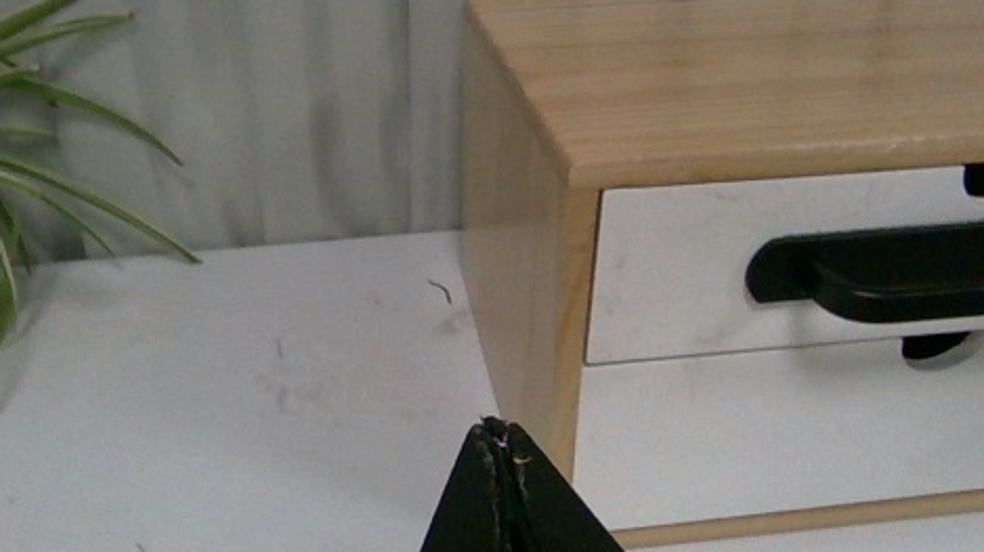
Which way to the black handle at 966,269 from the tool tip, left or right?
Looks like right.
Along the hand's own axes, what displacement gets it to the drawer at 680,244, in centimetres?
It's 9.9 cm right, 9.0 cm down and 19.8 cm forward.
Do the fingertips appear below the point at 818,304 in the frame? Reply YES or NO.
YES.
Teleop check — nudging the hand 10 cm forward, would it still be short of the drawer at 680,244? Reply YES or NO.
YES
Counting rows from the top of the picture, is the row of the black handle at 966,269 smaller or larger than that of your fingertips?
The row number is smaller for the black handle at 966,269.
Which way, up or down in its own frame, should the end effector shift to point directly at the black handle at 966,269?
Go down.
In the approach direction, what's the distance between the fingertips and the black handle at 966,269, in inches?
7.3 in along the approach axis.
